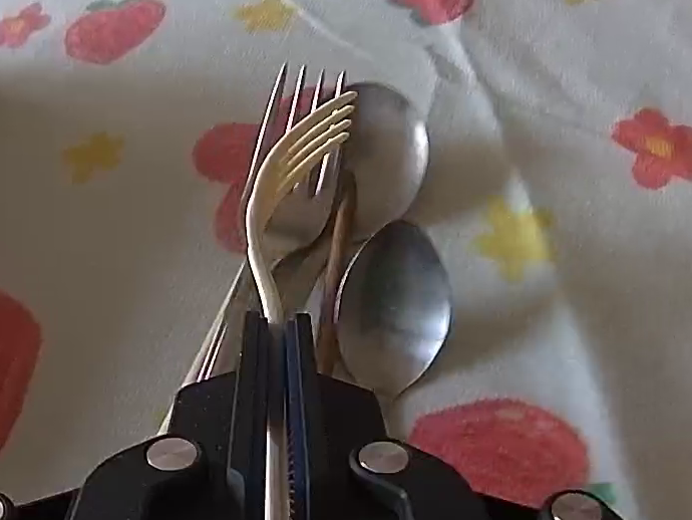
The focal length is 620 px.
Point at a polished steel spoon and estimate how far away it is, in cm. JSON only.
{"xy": [394, 297], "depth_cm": 15.6}
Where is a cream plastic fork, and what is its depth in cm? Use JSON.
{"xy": [294, 157], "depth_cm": 17.7}
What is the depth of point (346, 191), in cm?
18.2
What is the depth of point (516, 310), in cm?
15.4
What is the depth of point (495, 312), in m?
0.16
